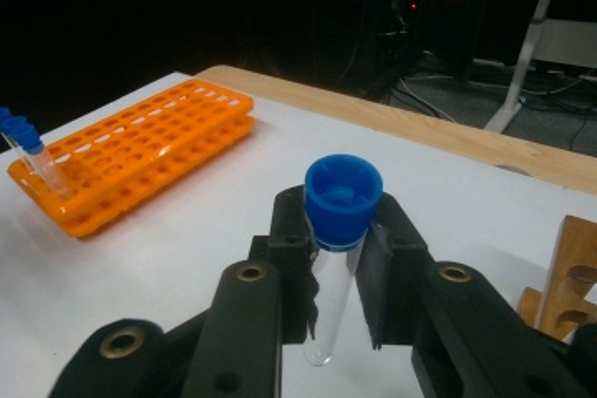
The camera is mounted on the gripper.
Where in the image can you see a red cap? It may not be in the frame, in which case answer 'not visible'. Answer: not visible
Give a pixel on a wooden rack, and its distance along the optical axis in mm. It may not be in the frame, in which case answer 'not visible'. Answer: (589, 257), 177 mm
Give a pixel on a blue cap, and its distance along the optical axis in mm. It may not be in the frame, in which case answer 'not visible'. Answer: (340, 199), 83 mm
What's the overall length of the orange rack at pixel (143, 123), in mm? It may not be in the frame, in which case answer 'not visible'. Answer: about 236 mm
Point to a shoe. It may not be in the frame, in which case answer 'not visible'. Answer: not visible
